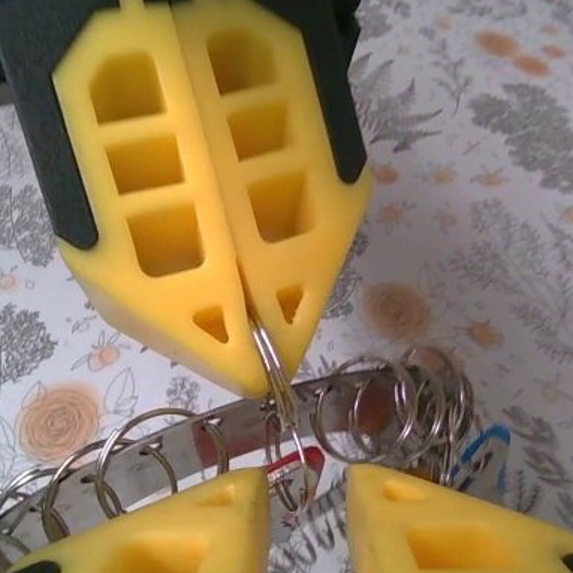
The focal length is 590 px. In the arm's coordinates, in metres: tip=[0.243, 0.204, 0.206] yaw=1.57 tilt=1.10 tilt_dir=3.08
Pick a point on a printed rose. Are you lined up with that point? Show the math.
Printed rose: at (60, 421)
Where the gripper would land, going straight down: below the image
Error right in the image ≈ -0.102 m
Error up in the image ≈ 0.093 m
Image right, in the arm's axes = (cos(yaw), sin(yaw)) = (cos(1.57), sin(1.57)) = (0.001, 1.000)
Image up, in the arm's axes = (-sin(yaw), cos(yaw)) = (-1.000, 0.001)
Move = error right * image right + error up * image up = -0.102 * (0.001, 1.000) + 0.093 * (-1.000, 0.001) = (-0.093, -0.102) m
Goal = tip + move = (0.243, 0.204) + (-0.093, -0.102) = (0.150, 0.102) m
Distance to move = sqrt((-0.093)^2 + (-0.102)^2) = 0.138 m
Lined up (within 0.02 m)? 0.138 >= 0.02, so no
